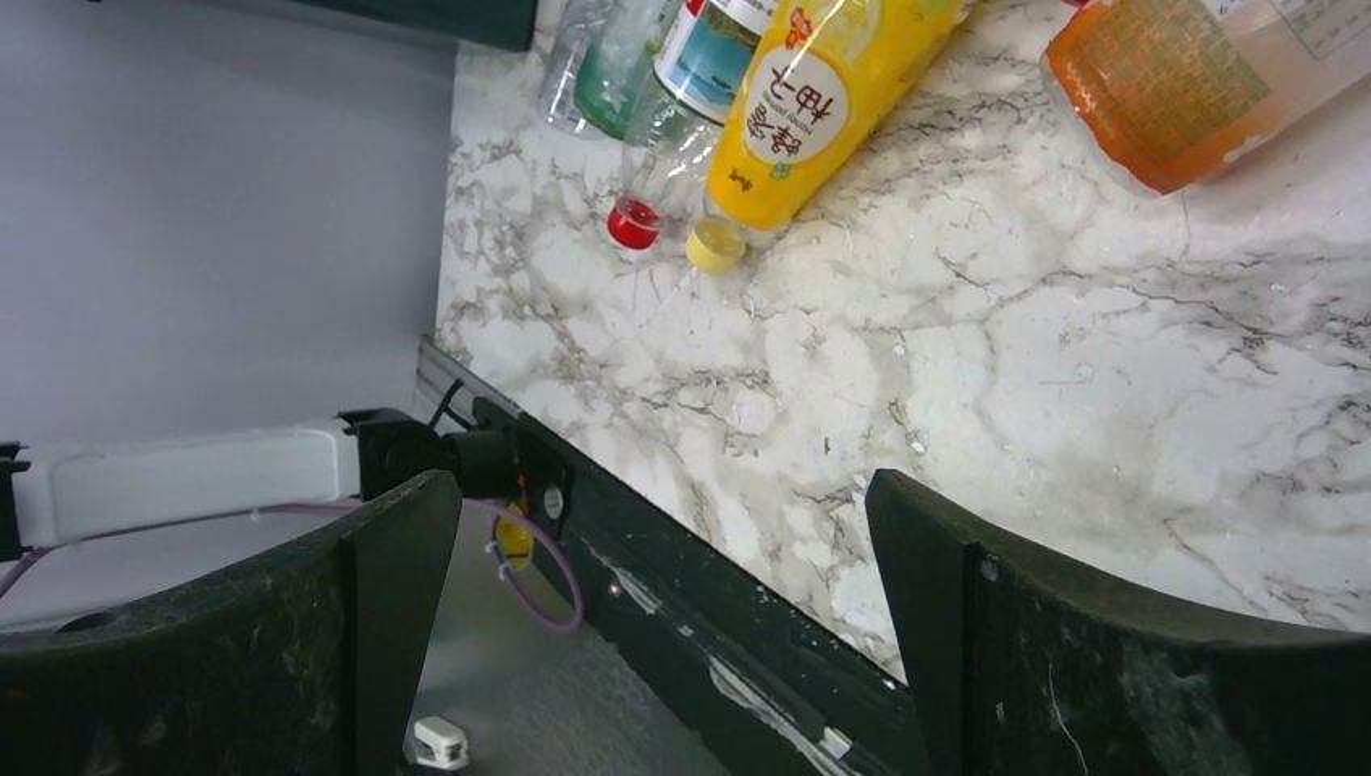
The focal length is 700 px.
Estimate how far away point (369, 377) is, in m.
0.827
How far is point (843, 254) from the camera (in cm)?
35.1
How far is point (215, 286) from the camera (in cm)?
70.8
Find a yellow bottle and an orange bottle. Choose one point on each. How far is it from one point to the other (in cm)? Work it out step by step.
Yellow bottle: at (849, 49), depth ≈ 27.5 cm
Orange bottle: at (1187, 76), depth ≈ 18.4 cm
Offset across the image ≈ 8.7 cm
Depth offset = 27.5 − 18.4 = 9.1 cm
Distance = √(offset across the image² + depth offset²) = √(8.7² + 9.1²) = 12.6 cm
